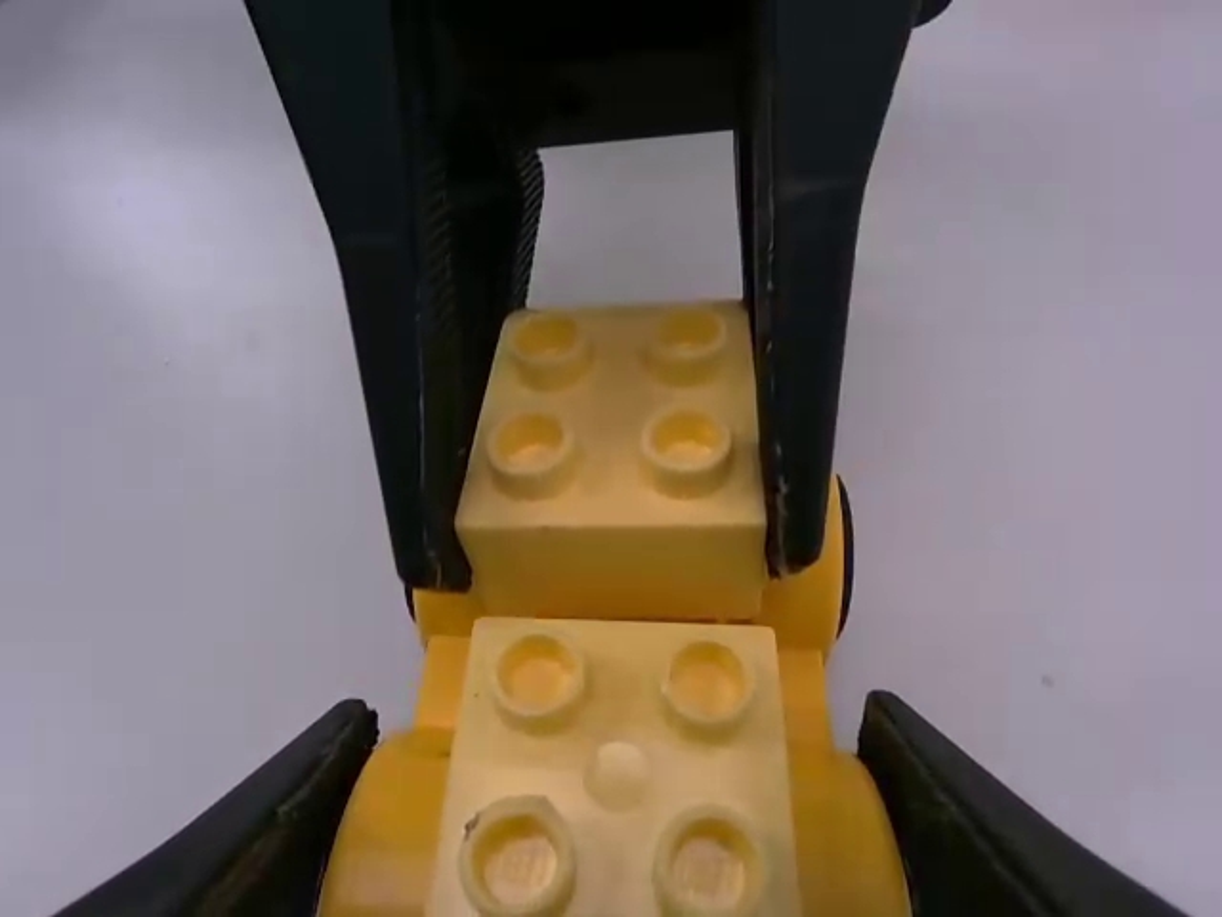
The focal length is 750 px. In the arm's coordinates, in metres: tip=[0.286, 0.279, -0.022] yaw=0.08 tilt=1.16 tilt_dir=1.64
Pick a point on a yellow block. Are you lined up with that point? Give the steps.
Yellow block: pixel (615, 554)
Spot straight below the gripper: (618, 742)
Gap right in the picture ≈ -0.001 m
Gap up in the picture ≈ 0.006 m
Picture right, in the arm's axes = (cos(yaw), sin(yaw)) = (cos(0.08), sin(0.08)) = (0.997, 0.080)
Picture up, in the arm's axes = (-sin(yaw), cos(yaw)) = (-0.080, 0.997)
Move = gap right × picture right + gap up × picture up = -0.001 × (0.997, 0.080) + 0.006 × (-0.080, 0.997) = (-0.001, 0.006) m
Target = tip + move = (0.286, 0.279) + (-0.001, 0.006) = (0.285, 0.285) m
Distance to move = √((-0.001)² + 0.006²) = 0.006 m
Lined up (within 0.02 m)? 0.006 < 0.02, so yes
